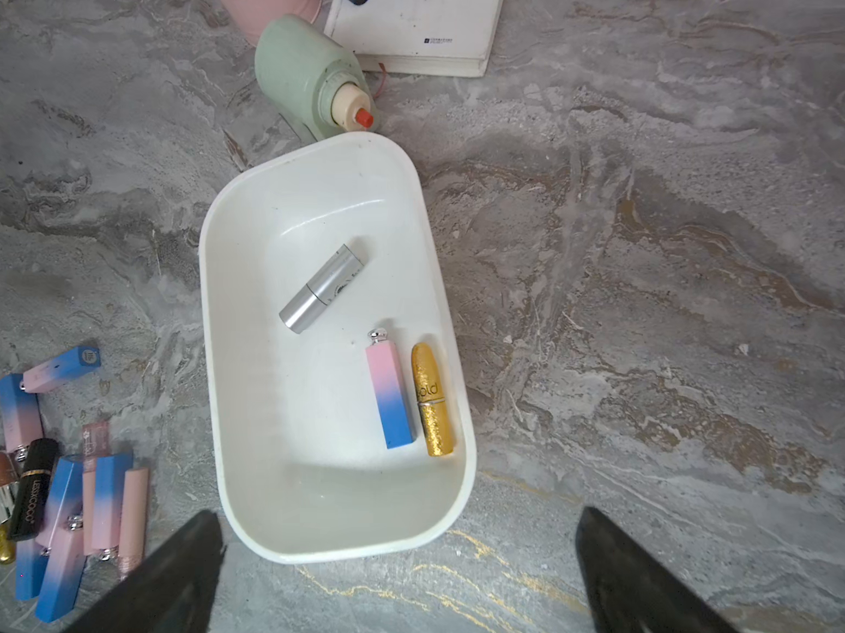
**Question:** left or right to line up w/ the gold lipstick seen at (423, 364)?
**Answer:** It's right for the gold lipstick seen at (423, 364).

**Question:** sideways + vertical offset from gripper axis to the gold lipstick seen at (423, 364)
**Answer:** Shift 1.2cm right and 5.2cm down.

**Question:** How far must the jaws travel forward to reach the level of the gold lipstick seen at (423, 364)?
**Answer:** Around 15.8cm forward.

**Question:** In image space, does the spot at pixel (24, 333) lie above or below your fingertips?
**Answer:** The spot at pixel (24, 333) appears above the fingertips in the picture.

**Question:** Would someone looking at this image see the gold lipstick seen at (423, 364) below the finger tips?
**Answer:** No.

